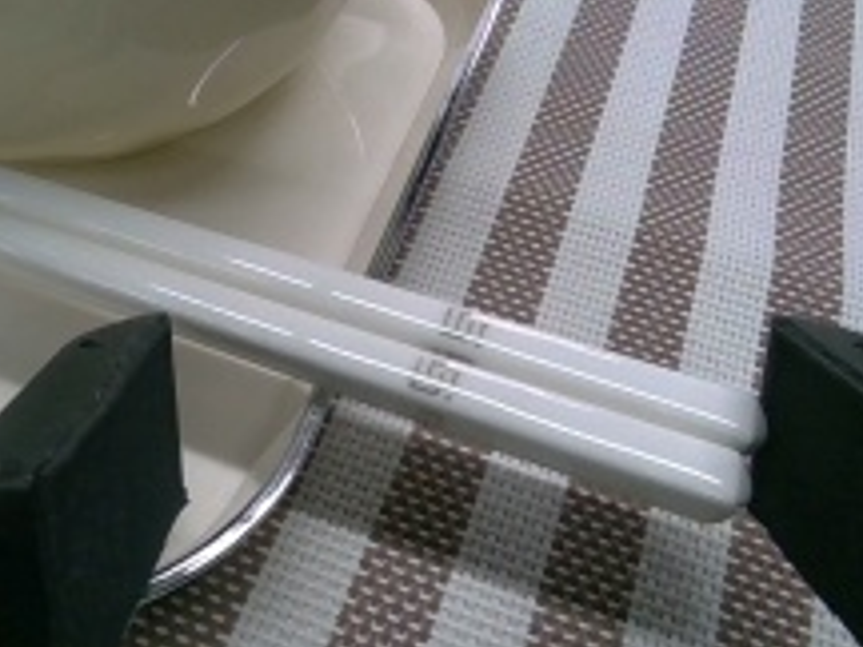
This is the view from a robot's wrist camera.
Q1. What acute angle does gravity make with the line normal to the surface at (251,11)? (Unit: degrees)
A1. 76 deg

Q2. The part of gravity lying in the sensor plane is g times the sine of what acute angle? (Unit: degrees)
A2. 35 deg

